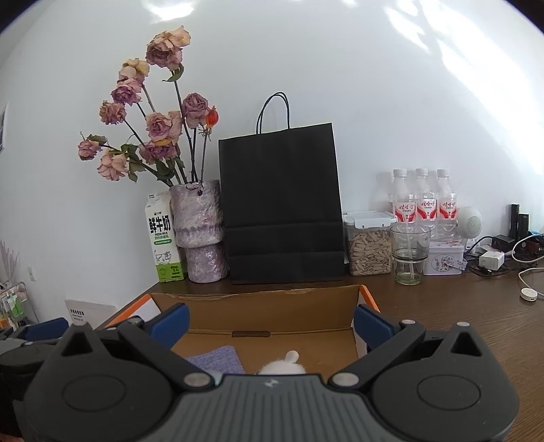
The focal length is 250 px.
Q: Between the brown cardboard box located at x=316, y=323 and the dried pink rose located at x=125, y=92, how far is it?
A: 0.532 m.
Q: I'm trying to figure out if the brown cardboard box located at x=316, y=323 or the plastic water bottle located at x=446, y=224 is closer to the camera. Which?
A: The brown cardboard box.
